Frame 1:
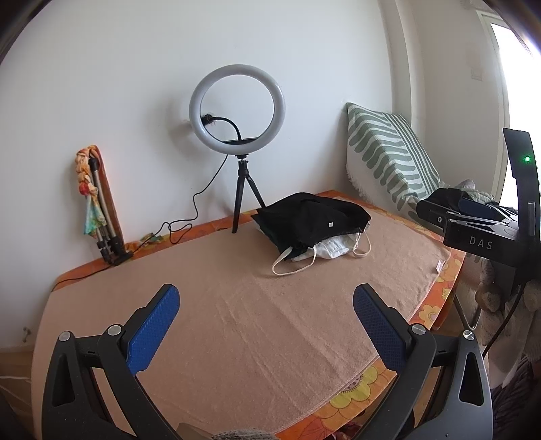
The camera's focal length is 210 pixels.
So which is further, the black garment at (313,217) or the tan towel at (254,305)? the black garment
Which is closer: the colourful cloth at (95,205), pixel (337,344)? pixel (337,344)
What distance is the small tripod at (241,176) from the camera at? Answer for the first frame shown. 58.3 centimeters
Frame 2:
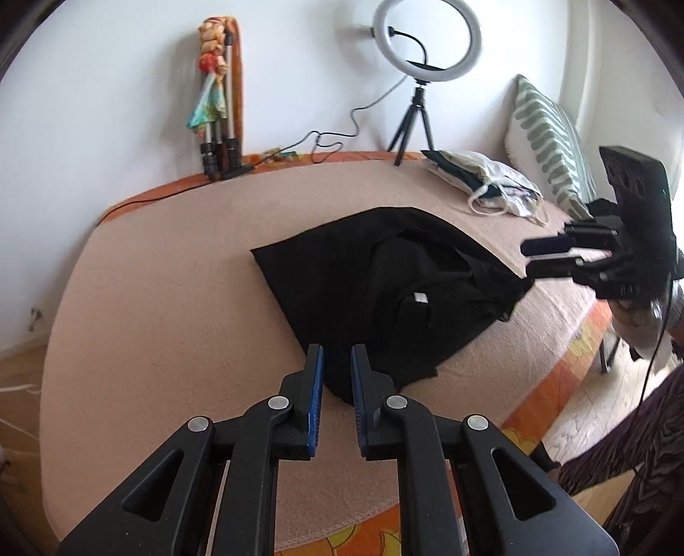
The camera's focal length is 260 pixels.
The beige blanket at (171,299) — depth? 22.8 centimeters
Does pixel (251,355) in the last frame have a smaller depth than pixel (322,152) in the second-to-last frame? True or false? true
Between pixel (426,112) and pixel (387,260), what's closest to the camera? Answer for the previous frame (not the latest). pixel (387,260)
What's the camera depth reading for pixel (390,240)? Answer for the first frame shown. 51.0 centimeters
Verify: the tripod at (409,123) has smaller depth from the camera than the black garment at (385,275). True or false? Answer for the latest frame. false
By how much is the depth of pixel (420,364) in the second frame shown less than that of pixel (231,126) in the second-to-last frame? 40.0 centimeters
